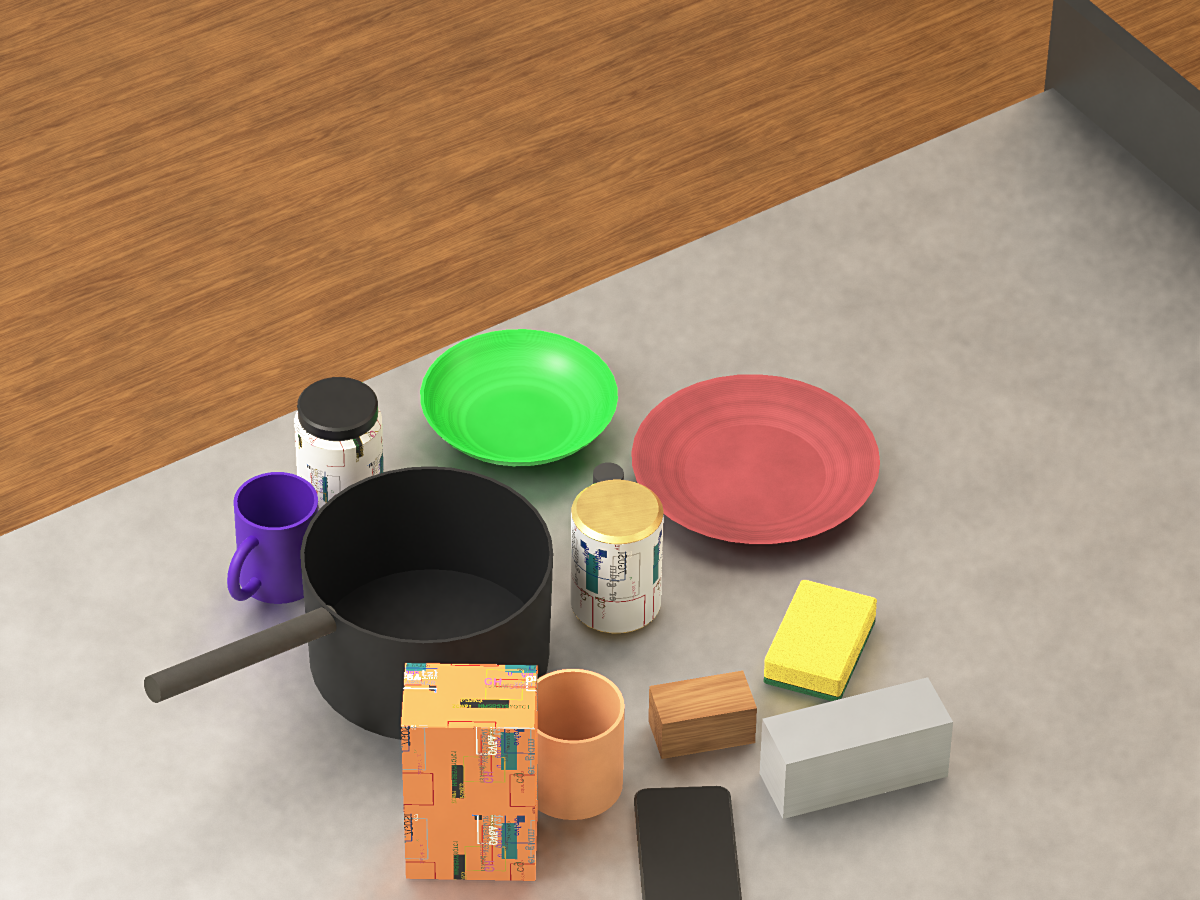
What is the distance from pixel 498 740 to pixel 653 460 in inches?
19.48

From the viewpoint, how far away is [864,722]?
10.940 ft

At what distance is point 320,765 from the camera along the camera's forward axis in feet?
11.09

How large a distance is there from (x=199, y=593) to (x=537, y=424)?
1.122 feet

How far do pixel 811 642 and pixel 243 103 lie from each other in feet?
6.63

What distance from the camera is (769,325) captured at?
148.42 inches

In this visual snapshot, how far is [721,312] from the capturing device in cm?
378.2

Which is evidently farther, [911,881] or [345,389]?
[345,389]

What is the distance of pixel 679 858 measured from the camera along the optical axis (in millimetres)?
3302

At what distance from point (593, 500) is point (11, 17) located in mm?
2173

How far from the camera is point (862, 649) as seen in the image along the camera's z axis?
3.48 metres

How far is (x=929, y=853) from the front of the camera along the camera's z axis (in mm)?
3319

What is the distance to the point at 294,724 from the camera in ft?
11.20

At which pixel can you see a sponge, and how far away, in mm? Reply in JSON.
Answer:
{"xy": [820, 640], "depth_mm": 3448}

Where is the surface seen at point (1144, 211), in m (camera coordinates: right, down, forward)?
(0.494, -0.216, 3.889)

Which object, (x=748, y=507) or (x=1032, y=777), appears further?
(x=748, y=507)

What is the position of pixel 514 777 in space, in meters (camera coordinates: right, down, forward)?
(-0.064, 0.245, 3.214)

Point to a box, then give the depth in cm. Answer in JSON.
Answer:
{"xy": [470, 771], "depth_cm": 321.0}
